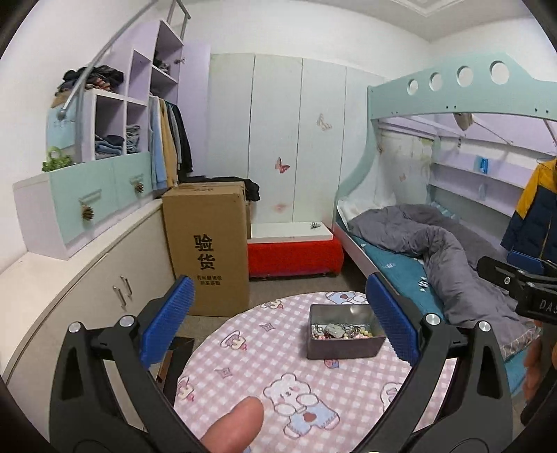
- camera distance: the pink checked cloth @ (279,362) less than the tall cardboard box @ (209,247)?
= Yes.
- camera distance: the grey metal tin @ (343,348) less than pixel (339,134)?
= Yes.
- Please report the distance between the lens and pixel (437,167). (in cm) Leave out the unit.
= 183.7
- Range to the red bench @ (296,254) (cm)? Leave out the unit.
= 160.6
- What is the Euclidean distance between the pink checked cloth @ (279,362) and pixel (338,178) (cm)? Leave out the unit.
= 170.2
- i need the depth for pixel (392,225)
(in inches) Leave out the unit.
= 58.0
